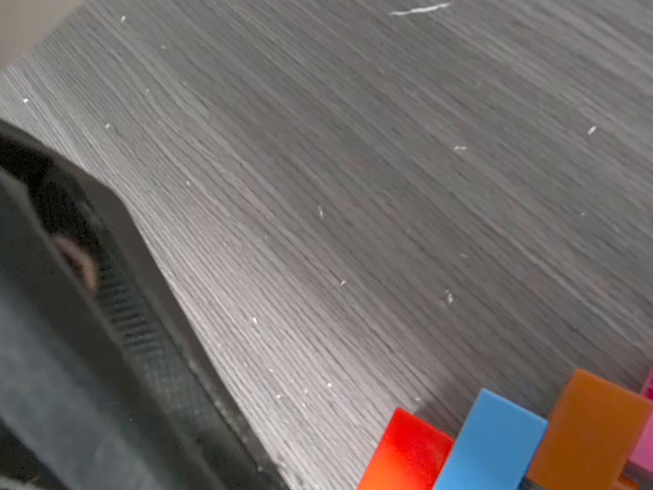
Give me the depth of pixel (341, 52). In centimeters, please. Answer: Close to 24.7 centimeters.
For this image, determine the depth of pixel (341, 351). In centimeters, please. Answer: Somewhere near 20.6 centimeters.
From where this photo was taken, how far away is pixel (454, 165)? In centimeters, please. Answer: Roughly 21.4 centimeters from the viewpoint.
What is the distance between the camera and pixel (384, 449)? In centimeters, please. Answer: I'd say 15.9 centimeters.
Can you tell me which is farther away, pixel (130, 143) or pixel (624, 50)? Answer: The farther one is pixel (130, 143).
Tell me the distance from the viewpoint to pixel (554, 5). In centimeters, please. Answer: The camera is 22.0 centimeters from pixel (554, 5).
